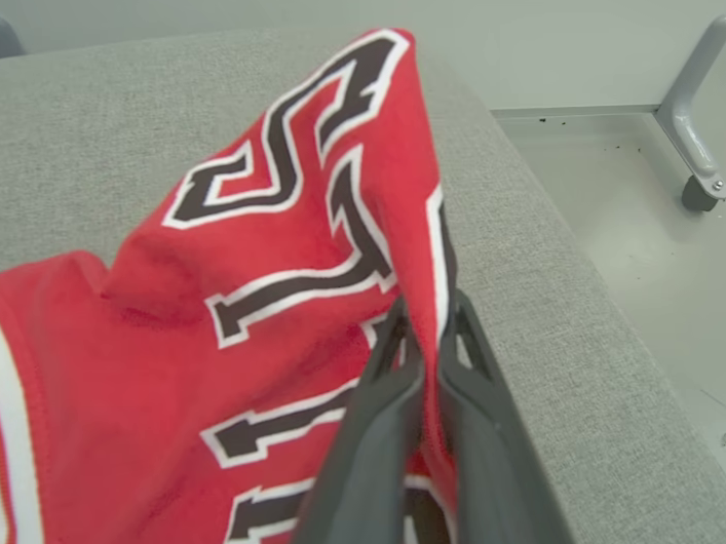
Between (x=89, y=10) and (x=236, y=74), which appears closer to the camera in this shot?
(x=236, y=74)

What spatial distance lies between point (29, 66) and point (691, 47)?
99.8 cm

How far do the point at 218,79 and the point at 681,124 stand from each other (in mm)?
825

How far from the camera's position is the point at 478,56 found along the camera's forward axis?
777mm

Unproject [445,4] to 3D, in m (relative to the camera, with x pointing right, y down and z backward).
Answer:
(0.116, -0.377, -0.697)

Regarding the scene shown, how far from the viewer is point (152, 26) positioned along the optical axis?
0.626m

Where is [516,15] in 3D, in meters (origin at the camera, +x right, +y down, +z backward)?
(0.230, -0.385, -0.734)

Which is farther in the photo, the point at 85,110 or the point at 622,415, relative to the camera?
the point at 85,110

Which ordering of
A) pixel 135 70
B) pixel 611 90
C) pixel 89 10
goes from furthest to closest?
pixel 611 90
pixel 89 10
pixel 135 70

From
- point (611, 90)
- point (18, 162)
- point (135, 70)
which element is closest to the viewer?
point (18, 162)

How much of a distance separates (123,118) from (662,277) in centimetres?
76.0

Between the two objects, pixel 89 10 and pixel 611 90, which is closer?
pixel 89 10

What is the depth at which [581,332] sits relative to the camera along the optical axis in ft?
0.780

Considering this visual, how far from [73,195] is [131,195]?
28 mm

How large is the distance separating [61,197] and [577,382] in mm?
266

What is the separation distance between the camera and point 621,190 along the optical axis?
0.865 m

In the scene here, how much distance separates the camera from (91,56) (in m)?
0.343

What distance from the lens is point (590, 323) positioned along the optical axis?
0.774ft

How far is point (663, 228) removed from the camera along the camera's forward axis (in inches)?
32.04

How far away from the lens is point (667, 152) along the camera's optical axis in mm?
915

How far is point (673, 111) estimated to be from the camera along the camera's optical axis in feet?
2.818

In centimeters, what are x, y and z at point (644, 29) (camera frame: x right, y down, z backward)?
(48.1, -41.6, -81.1)

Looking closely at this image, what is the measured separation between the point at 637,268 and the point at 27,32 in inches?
34.40
